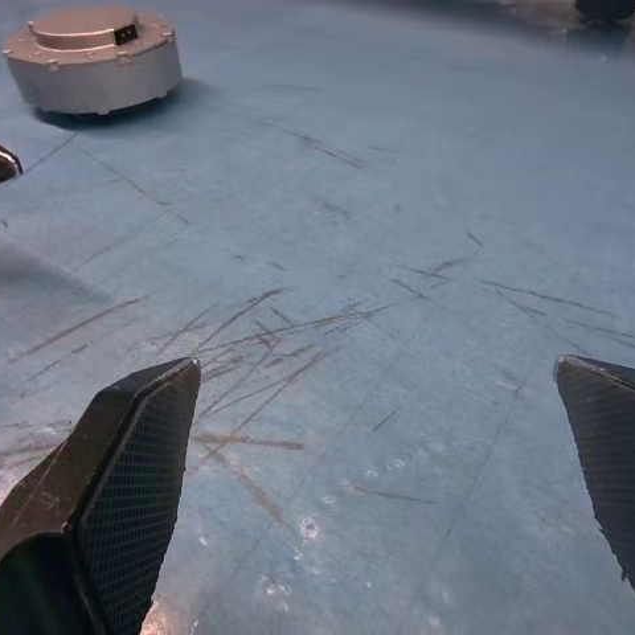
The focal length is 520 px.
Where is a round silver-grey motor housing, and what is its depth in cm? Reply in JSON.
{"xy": [101, 60], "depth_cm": 27.4}
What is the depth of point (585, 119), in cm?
30.0
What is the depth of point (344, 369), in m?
0.168
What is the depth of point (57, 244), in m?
0.216
